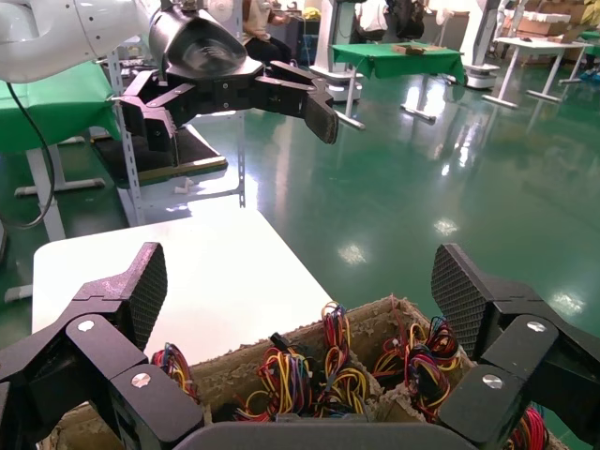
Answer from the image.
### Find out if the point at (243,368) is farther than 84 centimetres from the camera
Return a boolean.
false

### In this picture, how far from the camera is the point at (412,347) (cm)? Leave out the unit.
41.7

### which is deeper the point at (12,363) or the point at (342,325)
point at (342,325)

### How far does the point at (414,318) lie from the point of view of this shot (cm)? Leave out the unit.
46.4

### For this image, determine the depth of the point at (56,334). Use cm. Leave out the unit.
9.0

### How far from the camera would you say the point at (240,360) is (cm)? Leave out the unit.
40.4

